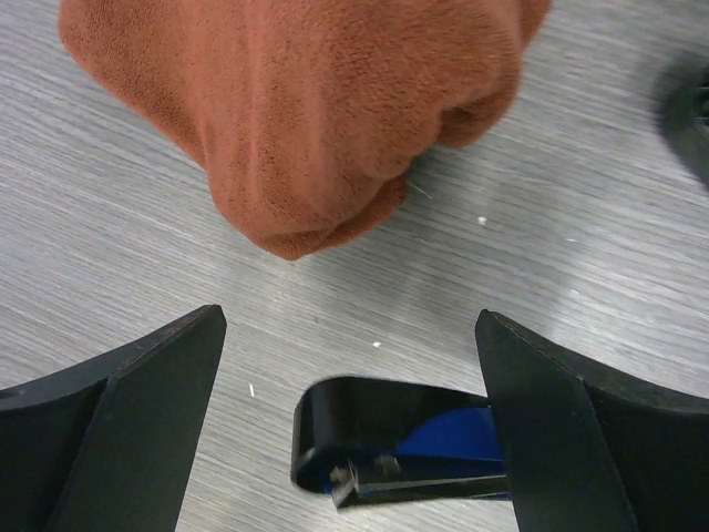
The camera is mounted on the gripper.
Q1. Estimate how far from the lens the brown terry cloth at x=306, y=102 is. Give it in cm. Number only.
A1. 10.2

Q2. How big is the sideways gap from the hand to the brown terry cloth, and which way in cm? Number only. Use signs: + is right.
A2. -0.9

